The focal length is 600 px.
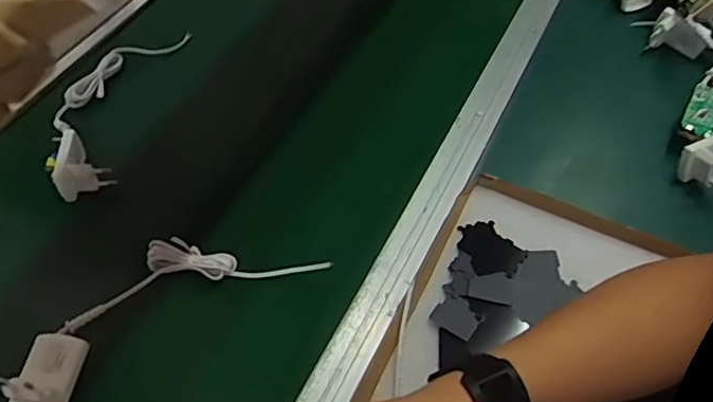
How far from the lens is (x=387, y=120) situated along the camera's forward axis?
71.6cm

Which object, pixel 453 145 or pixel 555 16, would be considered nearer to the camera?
pixel 453 145

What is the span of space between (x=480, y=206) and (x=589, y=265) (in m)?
0.10

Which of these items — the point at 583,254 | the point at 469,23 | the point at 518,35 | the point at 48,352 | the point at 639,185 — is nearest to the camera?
the point at 48,352

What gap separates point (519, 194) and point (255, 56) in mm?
359

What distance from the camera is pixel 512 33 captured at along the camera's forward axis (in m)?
0.72

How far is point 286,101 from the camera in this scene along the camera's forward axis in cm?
72.9

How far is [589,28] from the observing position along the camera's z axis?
72.9 centimetres

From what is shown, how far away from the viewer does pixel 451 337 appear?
1.504ft

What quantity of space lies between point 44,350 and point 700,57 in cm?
72.0

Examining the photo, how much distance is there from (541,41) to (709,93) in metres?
0.20

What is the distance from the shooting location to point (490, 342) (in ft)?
1.49

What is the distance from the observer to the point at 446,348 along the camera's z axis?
1.487 ft

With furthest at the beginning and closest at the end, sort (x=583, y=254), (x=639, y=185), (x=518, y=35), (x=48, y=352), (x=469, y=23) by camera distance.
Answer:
(x=518, y=35) → (x=469, y=23) → (x=639, y=185) → (x=583, y=254) → (x=48, y=352)

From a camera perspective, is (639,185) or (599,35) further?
(599,35)

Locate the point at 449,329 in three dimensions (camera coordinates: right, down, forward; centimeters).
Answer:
(7.2, 10.1, 46.3)

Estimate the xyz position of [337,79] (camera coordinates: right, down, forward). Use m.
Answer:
(-0.021, -0.139, 0.688)

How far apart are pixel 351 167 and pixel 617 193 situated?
0.31 metres

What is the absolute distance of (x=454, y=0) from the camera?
2.047ft

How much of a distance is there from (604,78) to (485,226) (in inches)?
11.56

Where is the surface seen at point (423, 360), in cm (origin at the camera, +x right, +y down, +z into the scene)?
(5.0, 11.9, 44.3)

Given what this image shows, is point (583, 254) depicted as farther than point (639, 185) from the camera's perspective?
No

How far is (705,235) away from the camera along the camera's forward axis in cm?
54.8
